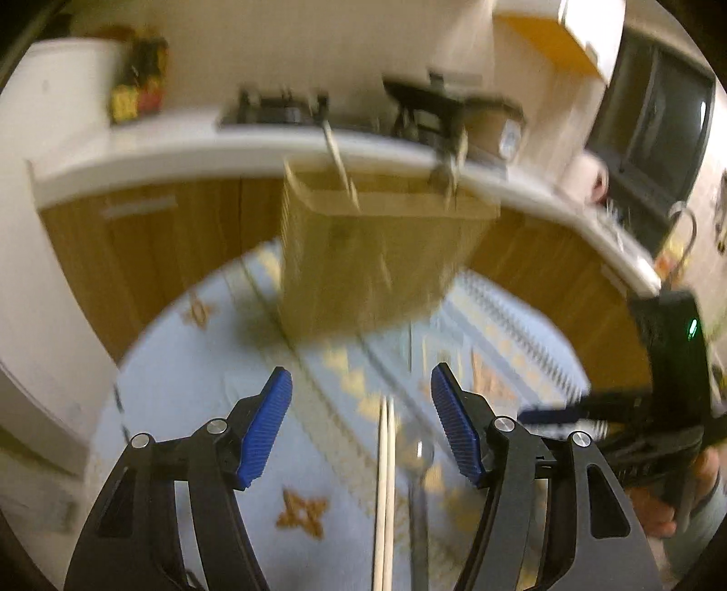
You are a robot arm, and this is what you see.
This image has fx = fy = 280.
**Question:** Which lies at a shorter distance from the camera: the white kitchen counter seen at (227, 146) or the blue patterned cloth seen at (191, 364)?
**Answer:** the blue patterned cloth

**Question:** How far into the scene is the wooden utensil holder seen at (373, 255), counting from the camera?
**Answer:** about 18.9 cm

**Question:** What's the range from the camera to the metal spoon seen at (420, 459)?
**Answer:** about 19.7 cm

